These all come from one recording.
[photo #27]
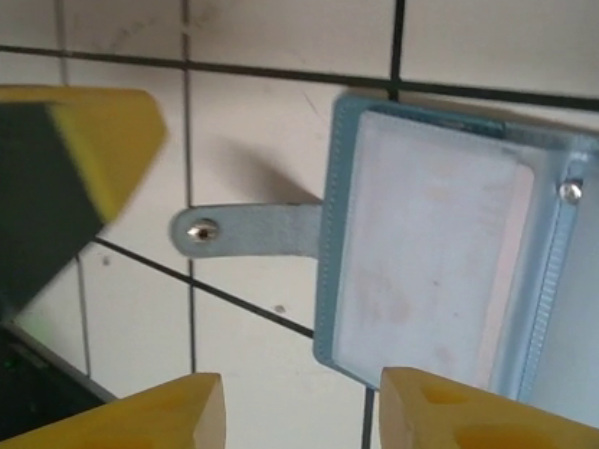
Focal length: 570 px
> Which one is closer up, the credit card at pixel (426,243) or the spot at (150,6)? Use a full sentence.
Comparing how far the credit card at pixel (426,243) and the spot at (150,6) are from the camera, the nearer is the credit card at pixel (426,243).
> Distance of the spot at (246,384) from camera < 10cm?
nope
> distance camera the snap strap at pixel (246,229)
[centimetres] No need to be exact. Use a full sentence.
In this image, the depth of the snap strap at pixel (246,229) is roughly 21cm.
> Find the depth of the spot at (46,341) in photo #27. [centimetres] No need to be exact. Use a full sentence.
The spot at (46,341) in photo #27 lies at roughly 39cm from the camera.
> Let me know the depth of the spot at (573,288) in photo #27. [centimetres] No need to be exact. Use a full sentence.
The spot at (573,288) in photo #27 has a depth from the camera of 15cm.
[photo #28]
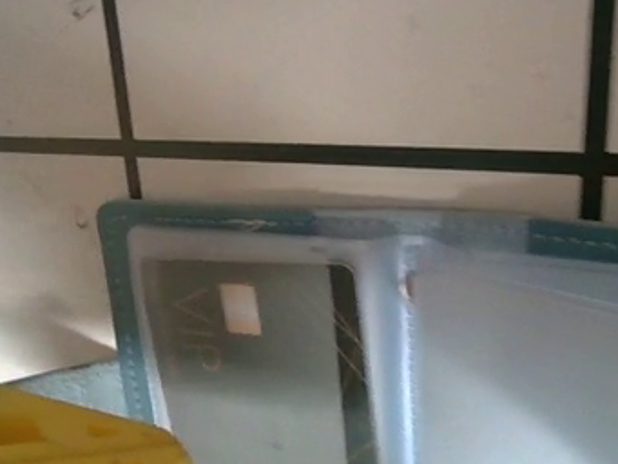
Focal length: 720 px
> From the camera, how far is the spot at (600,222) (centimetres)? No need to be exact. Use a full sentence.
The scene depth at the spot at (600,222) is 12cm.
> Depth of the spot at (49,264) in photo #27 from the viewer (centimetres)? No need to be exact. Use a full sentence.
The depth of the spot at (49,264) in photo #27 is 14cm.
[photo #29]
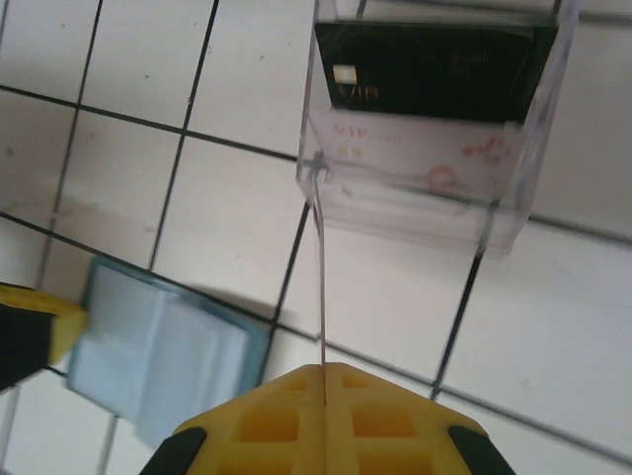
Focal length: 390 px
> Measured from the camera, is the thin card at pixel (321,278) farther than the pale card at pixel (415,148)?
yep
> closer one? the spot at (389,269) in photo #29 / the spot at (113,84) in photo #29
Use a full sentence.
Depth-wise, of the spot at (389,269) in photo #29 and the spot at (113,84) in photo #29, the nearer is the spot at (389,269) in photo #29.
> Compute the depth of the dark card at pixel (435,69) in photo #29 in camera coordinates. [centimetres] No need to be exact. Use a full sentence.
The dark card at pixel (435,69) in photo #29 has a depth from the camera of 16cm.
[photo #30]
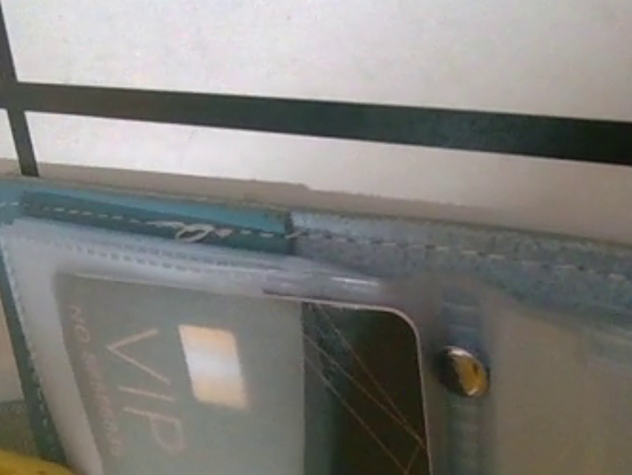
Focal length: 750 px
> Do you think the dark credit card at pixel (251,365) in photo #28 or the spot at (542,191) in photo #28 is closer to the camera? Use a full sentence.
Weighing the dark credit card at pixel (251,365) in photo #28 against the spot at (542,191) in photo #28 for camera distance, the nearer is the spot at (542,191) in photo #28.
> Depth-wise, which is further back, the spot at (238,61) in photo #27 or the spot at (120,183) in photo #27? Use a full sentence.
Seen from the camera, of the spot at (238,61) in photo #27 and the spot at (120,183) in photo #27 the further one is the spot at (238,61) in photo #27.
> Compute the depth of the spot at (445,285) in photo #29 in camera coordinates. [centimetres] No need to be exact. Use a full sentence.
Measured from the camera, the spot at (445,285) in photo #29 is 21cm away.
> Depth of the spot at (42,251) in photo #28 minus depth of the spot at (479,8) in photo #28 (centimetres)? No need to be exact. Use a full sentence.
Taking the spot at (479,8) in photo #28 as the reference, the spot at (42,251) in photo #28 is farther away by 7cm.
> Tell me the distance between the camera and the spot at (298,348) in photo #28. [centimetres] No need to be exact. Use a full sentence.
Relative to the camera, the spot at (298,348) in photo #28 sits at a depth of 15cm.
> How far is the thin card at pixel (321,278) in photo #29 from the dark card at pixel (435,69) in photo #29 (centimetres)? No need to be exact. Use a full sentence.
The straight-line distance between the thin card at pixel (321,278) in photo #29 and the dark card at pixel (435,69) in photo #29 is 12cm.
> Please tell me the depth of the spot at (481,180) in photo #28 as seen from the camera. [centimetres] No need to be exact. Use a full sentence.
The scene depth at the spot at (481,180) in photo #28 is 13cm.
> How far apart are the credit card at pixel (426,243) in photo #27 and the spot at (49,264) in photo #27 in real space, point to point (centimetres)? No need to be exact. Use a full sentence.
The actual distance between the credit card at pixel (426,243) in photo #27 and the spot at (49,264) in photo #27 is close to 11cm.
